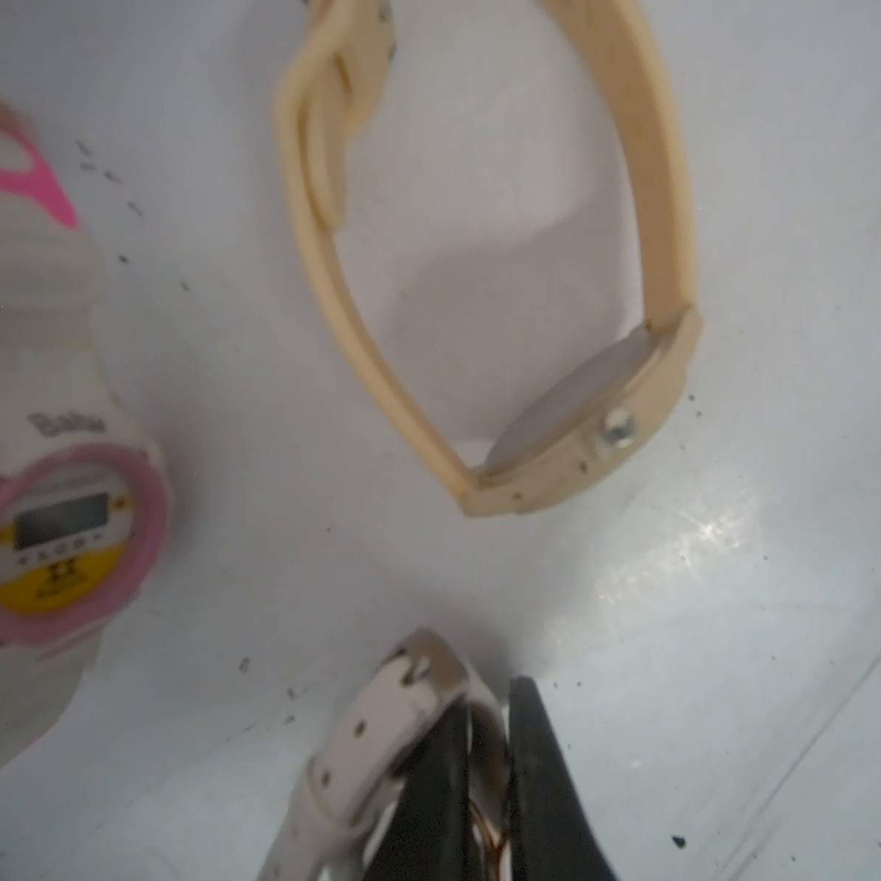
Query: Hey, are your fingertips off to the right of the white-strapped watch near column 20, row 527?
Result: yes
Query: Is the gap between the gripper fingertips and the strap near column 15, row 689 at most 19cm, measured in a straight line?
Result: yes
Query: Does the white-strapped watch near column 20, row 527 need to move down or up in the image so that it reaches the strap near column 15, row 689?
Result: down
